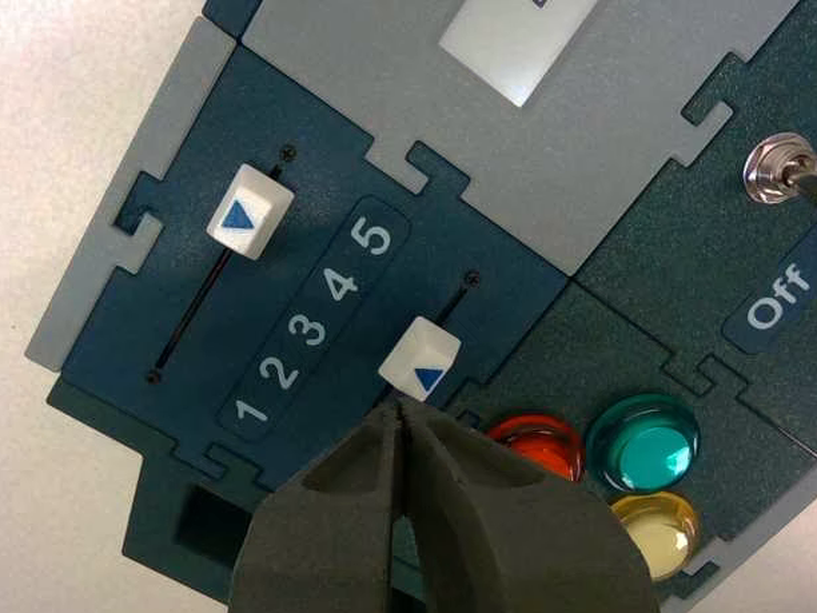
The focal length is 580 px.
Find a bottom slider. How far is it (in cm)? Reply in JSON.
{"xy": [418, 358], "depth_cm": 14.2}
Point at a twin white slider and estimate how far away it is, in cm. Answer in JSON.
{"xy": [250, 211], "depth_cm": 12.8}
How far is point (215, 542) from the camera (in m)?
0.185
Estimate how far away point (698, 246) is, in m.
0.147
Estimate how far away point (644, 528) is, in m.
0.170
